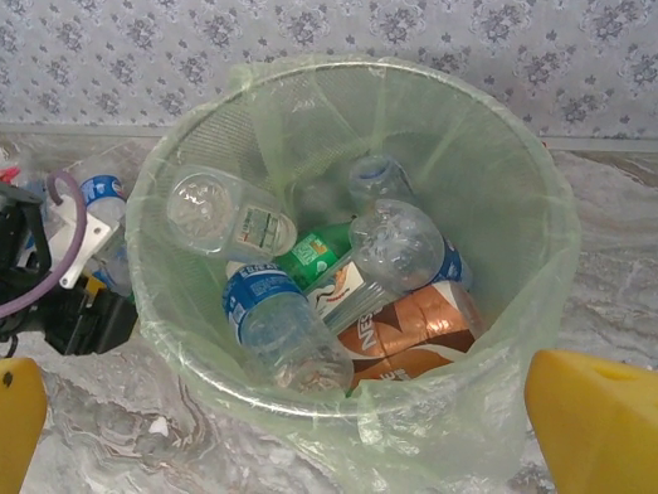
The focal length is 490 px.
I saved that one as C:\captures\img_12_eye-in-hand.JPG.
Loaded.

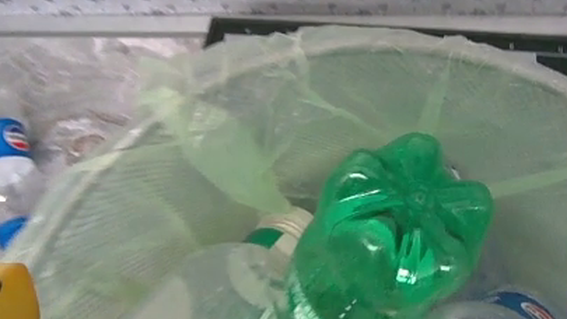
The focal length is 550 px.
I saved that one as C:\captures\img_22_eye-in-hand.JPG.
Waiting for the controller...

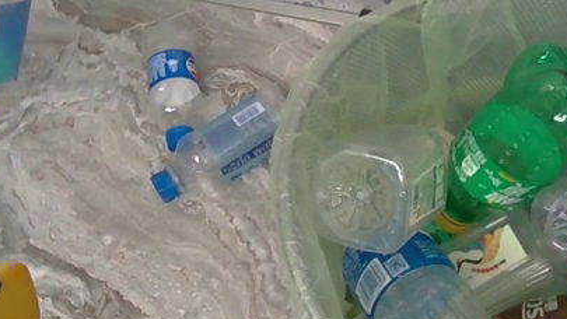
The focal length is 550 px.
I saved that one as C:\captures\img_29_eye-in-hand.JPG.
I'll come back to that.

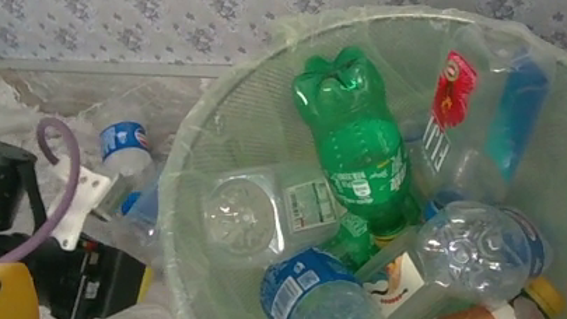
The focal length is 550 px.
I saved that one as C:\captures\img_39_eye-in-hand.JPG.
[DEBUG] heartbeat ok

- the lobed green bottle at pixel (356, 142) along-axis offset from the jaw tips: 0.243 m
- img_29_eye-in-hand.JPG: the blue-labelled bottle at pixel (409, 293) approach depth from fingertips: 0.165 m
